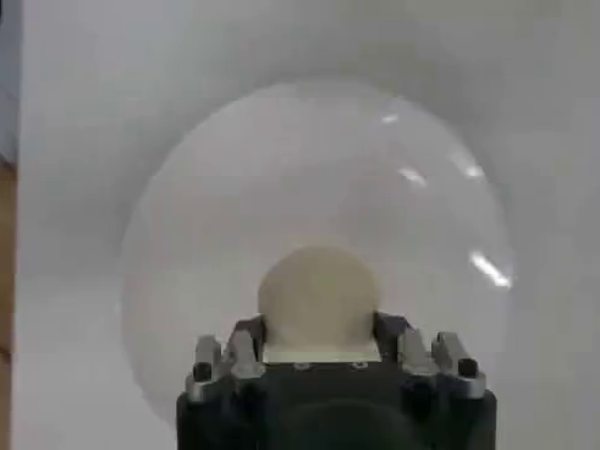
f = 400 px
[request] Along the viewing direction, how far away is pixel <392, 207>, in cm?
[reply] 32.4 centimeters or so.
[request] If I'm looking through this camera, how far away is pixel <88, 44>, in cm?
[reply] Somewhere near 28.5 centimeters.
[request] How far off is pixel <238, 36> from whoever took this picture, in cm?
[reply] I'd estimate 30.4 centimeters.
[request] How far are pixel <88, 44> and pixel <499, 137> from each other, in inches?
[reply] It comes to 13.2 inches.
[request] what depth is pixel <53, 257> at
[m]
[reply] Depth: 0.285 meters.
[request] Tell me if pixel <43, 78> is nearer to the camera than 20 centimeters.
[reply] no
